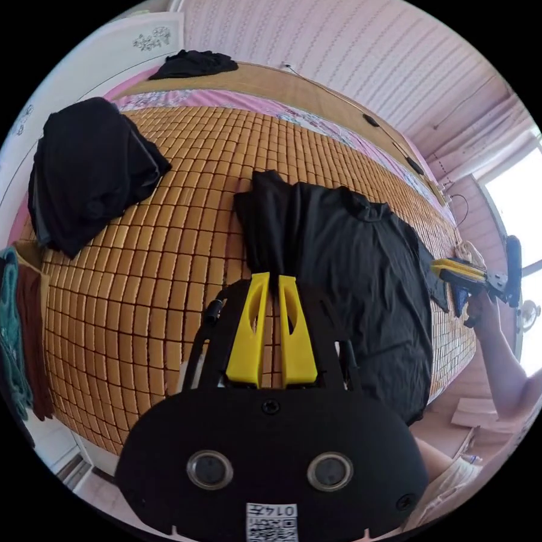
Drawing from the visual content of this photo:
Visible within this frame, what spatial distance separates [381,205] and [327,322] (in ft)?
1.516

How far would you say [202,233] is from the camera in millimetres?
243

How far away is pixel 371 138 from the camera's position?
0.585 meters

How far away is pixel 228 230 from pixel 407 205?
2.118 feet

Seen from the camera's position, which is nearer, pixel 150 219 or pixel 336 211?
pixel 150 219

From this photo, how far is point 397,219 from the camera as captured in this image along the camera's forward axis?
400 mm

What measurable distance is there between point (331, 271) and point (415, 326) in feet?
0.964

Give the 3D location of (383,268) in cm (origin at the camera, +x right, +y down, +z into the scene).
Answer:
(26.1, -0.7, 34.0)

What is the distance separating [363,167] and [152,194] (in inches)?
23.15

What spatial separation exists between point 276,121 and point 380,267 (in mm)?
507

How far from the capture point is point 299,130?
407 mm

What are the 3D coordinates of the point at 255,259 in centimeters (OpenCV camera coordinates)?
(-2.4, -1.6, 24.8)

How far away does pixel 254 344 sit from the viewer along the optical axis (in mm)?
72

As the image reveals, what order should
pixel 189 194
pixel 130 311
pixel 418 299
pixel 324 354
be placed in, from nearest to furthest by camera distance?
pixel 324 354, pixel 130 311, pixel 189 194, pixel 418 299

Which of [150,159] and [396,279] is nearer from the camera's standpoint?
[150,159]

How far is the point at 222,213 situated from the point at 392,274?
39.5 centimetres

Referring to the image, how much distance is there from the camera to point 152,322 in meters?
0.191

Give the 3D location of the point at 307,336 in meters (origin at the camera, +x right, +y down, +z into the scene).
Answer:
(0.017, 0.031, 0.075)

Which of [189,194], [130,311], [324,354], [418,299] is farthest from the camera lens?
[418,299]

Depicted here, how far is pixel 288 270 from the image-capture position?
0.265 meters

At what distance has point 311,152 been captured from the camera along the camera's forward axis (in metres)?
0.386

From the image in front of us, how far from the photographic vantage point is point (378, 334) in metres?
0.283
